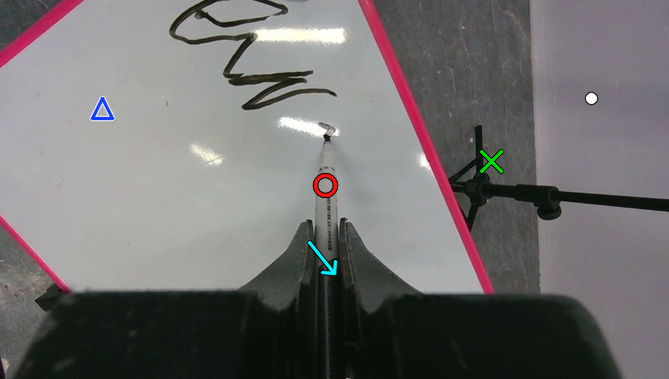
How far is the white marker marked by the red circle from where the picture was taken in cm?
16.0cm
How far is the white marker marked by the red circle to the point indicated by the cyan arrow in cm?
5.6cm
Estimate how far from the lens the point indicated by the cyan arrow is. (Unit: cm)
11.3cm
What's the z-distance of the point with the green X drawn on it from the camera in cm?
51.9cm
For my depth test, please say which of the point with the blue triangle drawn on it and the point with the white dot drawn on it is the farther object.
the point with the white dot drawn on it
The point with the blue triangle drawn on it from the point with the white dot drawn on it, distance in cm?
61.9cm
